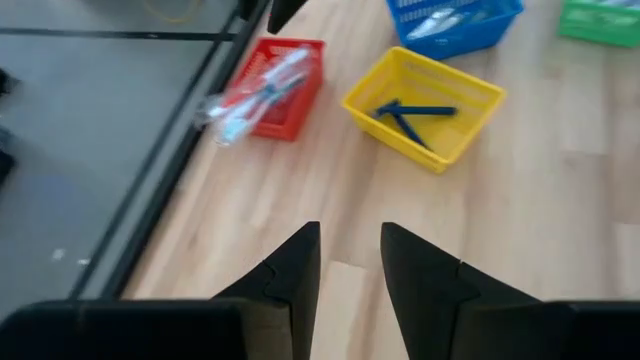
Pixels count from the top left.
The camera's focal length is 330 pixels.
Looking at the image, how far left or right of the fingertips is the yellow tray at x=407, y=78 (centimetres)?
right: 10.3 centimetres
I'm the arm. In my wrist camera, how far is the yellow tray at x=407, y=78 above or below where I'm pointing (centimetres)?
up: 3.9 centimetres
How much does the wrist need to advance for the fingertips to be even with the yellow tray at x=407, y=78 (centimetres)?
36.0 centimetres
